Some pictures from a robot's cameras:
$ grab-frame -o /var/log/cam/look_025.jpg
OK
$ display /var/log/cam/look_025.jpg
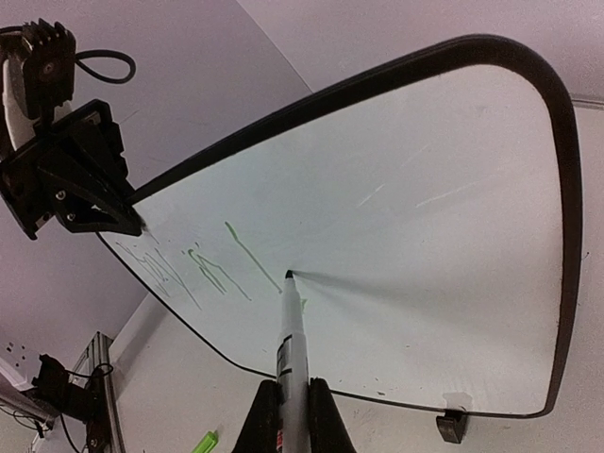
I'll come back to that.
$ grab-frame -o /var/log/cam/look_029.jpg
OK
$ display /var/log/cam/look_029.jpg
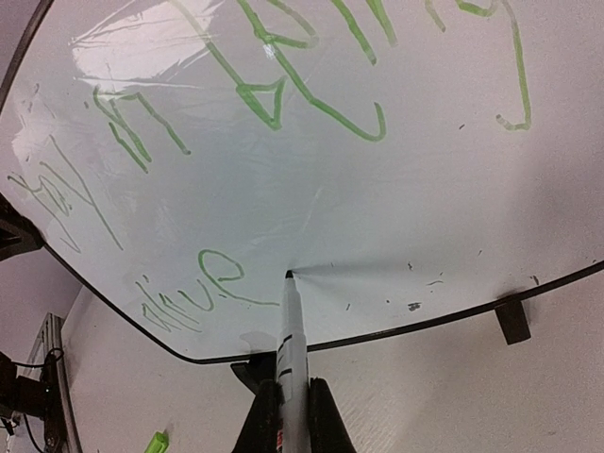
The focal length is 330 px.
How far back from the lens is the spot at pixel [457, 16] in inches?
About 2.5 inches
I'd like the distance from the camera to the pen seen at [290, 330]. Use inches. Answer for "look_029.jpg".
About 4.1 inches
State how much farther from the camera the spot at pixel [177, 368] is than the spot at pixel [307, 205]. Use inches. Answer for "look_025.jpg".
About 12.2 inches
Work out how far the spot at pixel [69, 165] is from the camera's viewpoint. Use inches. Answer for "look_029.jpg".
About 4.6 inches
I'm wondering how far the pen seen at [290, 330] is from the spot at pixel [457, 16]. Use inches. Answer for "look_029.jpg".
About 4.1 inches
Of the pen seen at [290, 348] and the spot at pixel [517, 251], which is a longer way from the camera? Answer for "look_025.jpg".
The pen seen at [290, 348]
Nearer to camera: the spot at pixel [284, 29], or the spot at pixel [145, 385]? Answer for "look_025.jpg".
The spot at pixel [145, 385]
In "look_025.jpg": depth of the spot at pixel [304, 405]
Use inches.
About 3.3 inches
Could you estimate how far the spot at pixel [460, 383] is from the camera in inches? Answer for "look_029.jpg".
About 5.5 inches
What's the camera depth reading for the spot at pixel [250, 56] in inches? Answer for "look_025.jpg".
About 25.2 inches
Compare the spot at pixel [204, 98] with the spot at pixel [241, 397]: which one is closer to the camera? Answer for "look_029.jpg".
The spot at pixel [204, 98]
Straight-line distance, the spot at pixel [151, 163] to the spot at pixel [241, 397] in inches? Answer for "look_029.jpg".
About 7.1 inches
